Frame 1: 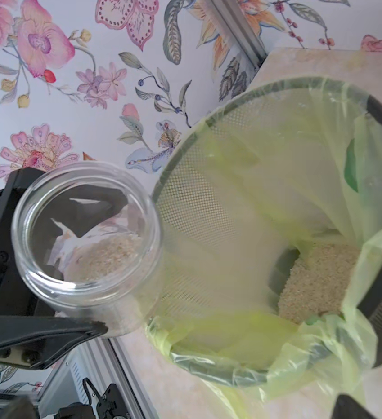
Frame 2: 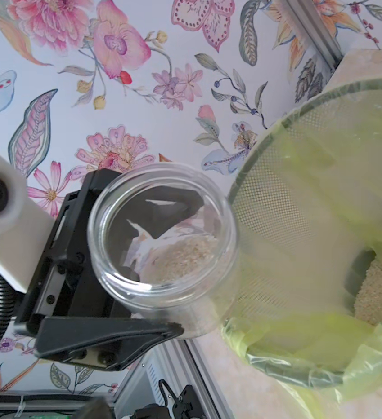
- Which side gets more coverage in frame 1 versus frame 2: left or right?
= right
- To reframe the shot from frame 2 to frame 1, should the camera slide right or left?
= right
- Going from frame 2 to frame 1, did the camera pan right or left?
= right
